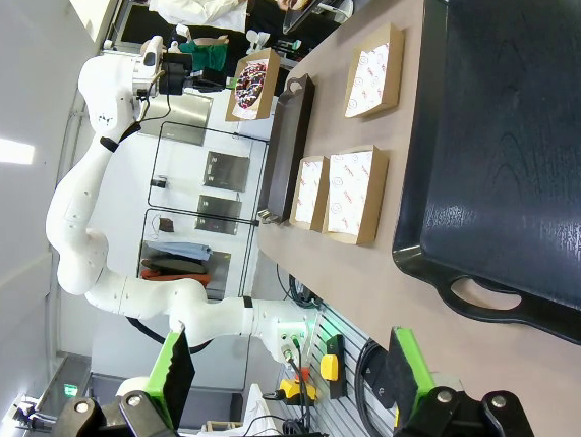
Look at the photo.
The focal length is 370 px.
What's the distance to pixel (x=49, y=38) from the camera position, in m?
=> 2.442
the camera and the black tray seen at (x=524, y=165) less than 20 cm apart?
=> nope
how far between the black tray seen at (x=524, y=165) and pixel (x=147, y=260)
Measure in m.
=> 4.178
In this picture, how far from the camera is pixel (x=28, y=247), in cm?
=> 285.7
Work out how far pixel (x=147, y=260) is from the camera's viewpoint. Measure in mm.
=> 3990
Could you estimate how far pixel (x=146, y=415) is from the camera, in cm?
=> 8.1
